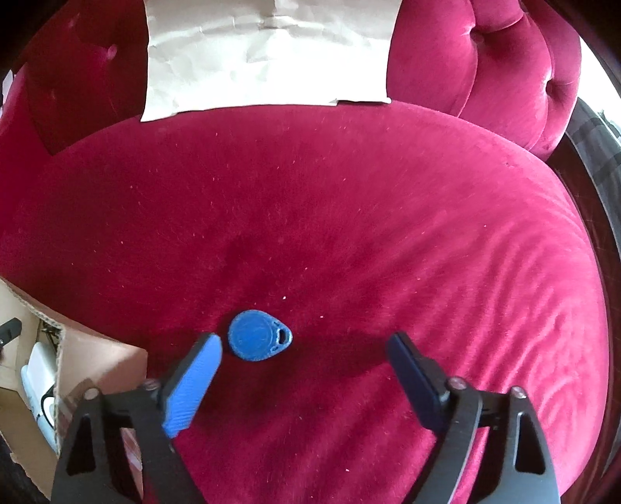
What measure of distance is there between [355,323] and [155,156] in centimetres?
22.9

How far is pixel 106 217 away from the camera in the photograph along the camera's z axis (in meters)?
0.151

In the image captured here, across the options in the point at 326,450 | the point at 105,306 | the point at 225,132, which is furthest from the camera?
the point at 225,132

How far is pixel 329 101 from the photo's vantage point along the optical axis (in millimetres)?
212

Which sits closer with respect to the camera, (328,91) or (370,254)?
(370,254)

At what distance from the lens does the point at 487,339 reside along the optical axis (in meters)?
0.122

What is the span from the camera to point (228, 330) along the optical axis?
0.406 feet

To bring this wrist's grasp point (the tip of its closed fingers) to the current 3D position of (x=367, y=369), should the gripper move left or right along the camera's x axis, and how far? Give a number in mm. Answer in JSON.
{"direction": "right", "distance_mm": 31}

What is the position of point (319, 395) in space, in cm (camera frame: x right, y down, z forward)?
(0.6, 6.6, 11.2)

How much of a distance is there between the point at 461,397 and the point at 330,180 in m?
0.154

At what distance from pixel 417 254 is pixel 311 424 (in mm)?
120

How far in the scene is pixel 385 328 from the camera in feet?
0.411

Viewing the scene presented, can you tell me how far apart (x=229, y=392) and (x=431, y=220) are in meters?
0.172

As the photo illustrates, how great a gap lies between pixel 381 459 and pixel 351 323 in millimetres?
83

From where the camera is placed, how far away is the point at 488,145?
207 mm

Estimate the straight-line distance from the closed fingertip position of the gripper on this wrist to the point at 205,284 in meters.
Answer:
0.068

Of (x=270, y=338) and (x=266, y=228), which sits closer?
(x=270, y=338)

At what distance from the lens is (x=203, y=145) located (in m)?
0.182

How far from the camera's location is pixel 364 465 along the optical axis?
3.75 inches

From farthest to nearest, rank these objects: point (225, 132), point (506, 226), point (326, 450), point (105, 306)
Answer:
point (225, 132) > point (506, 226) > point (105, 306) > point (326, 450)

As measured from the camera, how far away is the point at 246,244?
0.470ft

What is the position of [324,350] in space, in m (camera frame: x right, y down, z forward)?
(0.009, 0.043, 0.121)

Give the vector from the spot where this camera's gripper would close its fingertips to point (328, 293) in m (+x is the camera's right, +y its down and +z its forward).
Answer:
(0.011, -0.023, 0.004)

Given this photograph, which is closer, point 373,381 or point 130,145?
point 373,381

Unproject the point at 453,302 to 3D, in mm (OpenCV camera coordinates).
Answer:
(94, 22, 131)

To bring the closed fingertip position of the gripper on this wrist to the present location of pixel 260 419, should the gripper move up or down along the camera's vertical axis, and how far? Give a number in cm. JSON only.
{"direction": "down", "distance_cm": 4.3}
